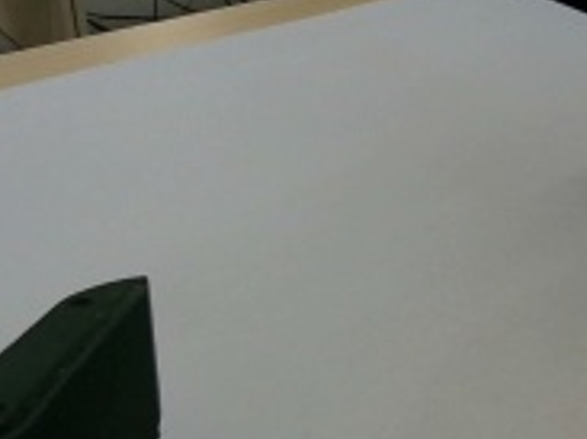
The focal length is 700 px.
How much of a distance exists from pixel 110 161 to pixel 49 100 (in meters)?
0.084

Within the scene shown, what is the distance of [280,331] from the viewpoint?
29.7 centimetres

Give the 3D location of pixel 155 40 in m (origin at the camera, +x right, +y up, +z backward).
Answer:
(-0.108, 0.142, -0.580)

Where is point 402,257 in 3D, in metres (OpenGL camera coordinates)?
(0.054, -0.019, -0.339)

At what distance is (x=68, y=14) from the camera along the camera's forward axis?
1.511 m

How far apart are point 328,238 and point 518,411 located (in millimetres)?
130

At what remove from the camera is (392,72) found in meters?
0.511

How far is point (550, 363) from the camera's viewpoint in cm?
28.3

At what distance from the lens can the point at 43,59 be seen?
54.9cm

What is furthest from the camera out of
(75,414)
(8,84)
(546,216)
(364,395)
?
(8,84)

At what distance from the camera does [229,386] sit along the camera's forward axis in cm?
27.2

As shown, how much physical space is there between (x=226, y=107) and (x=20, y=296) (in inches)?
7.67

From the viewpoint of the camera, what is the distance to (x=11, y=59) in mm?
548

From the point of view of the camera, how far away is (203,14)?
2.012 ft

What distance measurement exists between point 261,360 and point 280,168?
146 mm

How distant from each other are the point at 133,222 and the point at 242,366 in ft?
0.366

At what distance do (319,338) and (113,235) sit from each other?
0.118 meters

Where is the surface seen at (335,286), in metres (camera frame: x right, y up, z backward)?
(0.020, -0.031, -0.320)

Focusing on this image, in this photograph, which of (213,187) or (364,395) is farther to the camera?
(213,187)

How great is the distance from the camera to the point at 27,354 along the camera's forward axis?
0.077 meters

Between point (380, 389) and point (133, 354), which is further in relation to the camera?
point (380, 389)

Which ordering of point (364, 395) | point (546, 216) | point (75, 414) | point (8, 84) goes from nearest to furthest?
1. point (75, 414)
2. point (364, 395)
3. point (546, 216)
4. point (8, 84)
